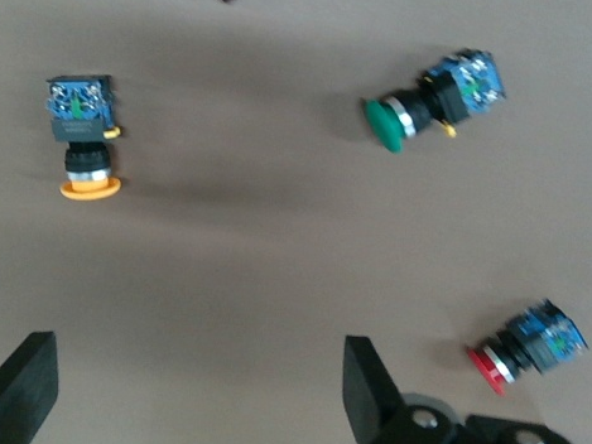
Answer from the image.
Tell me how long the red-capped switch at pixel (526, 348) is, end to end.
Around 7.8 centimeters long.
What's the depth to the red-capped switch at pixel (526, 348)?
Maybe 37.1 centimeters.
